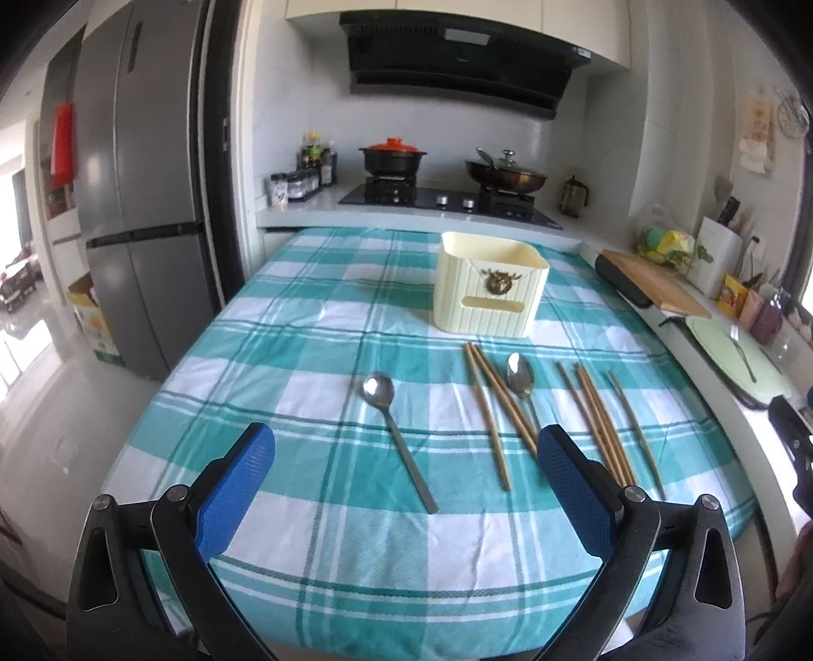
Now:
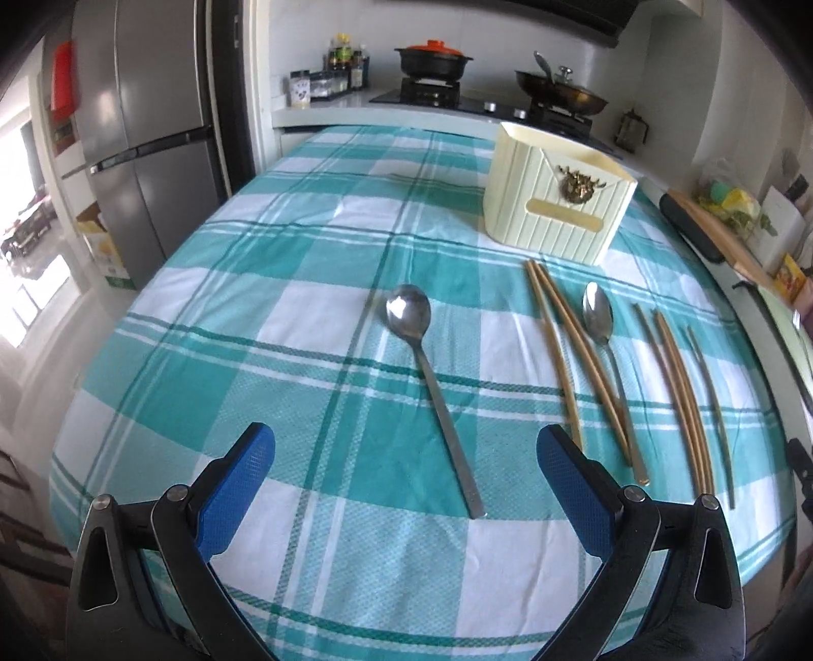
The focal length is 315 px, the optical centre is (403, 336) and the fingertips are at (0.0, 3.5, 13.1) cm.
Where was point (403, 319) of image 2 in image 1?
[375, 395]
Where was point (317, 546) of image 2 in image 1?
[330, 536]
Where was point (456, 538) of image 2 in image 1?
[420, 525]
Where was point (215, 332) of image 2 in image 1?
[243, 407]
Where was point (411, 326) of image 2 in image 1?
[381, 399]
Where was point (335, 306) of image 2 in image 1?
[328, 388]
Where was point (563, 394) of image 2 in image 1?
[489, 434]
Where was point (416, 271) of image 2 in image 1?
[383, 360]
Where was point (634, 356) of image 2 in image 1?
[553, 401]
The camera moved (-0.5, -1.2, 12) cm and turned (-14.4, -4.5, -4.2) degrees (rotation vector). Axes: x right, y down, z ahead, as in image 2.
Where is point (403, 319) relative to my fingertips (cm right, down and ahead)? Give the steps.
Same point in image 1: (375, 395)
Lens distortion: small
With the camera's turn undone = (375, 395) rotated by (14.4, 4.5, 4.2) degrees = (399, 314)
Shift in y = 314 - 319 = -5 px, too small to triangulate
Depth by eye: about 23.7 cm
Right of the camera = (x - centre x) * depth / focal length = (403 - 403) * 23.7 / 315 = 0.0 cm
Down from the camera = (y - centre y) * depth / focal length = (319 - 336) * 23.7 / 315 = -1.3 cm
Offset = (right, down, depth) - fingertips = (0.0, -1.3, 23.7) - (0.0, 3.5, 13.1) = (0.0, -4.8, 10.6) cm
Between the fingers? no
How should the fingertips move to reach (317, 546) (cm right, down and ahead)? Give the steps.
Same point in image 1: (330, 536)
Lens distortion: significant, but it mostly cancels in the depth
With the camera's turn undone = (330, 536) rotated by (14.4, 4.5, 4.2) degrees = (352, 432)
Shift in y = 432 - 546 = -114 px
Pixels from centre = 432 - 336 = 96 px
Depth = (focal length * move down - pixels from centre * move ahead) / shift = (315 * (-1.2) - 96 * 12) / (-114) = (-378 - 1152) / (-114) = -1530 / (-114) = 13.4 cm
Right of the camera: about -4.5 cm
Down from the camera: about 11.1 cm
Offset = (right, down, depth) - fingertips = (-4.5, 11.1, 13.4) - (0.0, 3.5, 13.1) = (-4.5, 7.6, 0.3) cm
Between the fingers? no
